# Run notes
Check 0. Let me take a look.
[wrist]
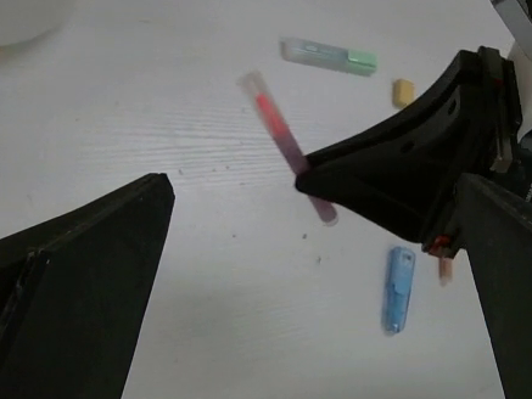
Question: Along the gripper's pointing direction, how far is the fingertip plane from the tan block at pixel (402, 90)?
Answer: about 32.1 cm

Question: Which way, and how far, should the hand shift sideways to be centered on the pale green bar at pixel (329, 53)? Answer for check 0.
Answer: right: 0.4 cm

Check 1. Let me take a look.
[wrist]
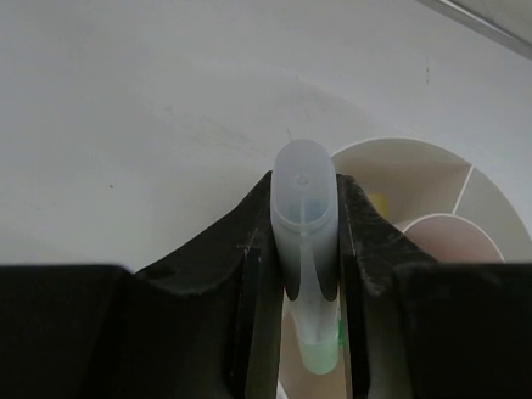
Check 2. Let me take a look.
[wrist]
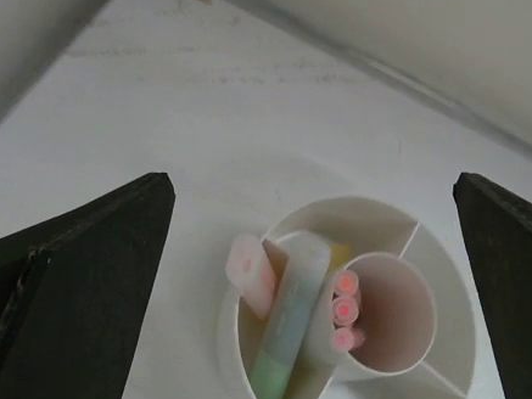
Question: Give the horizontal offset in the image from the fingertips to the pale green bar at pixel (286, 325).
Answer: left: 1.8 cm

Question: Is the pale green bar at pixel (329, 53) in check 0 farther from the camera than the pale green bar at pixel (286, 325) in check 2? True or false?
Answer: true

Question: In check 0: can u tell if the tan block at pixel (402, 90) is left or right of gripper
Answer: right

